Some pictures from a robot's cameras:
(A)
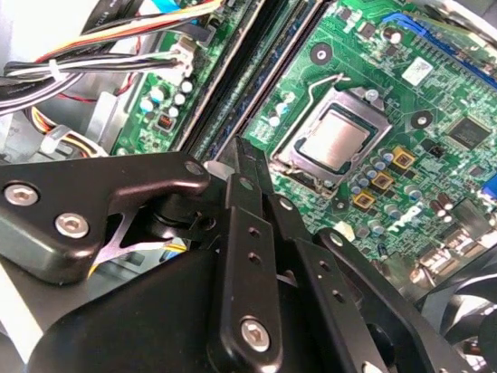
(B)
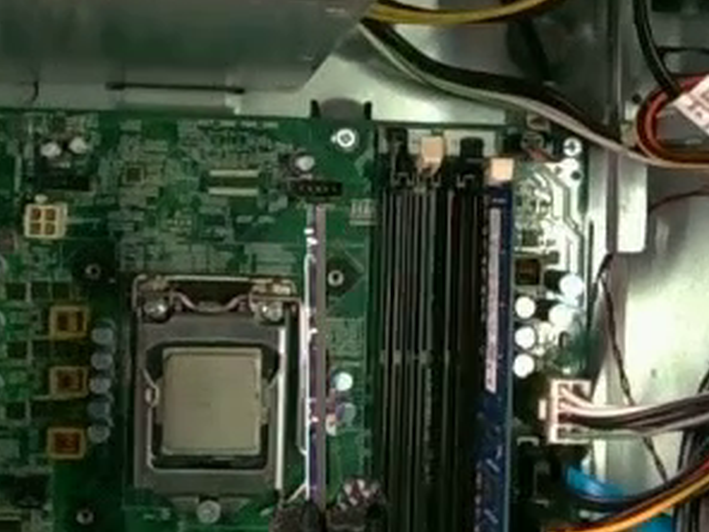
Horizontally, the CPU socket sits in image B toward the left.
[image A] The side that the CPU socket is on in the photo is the right.
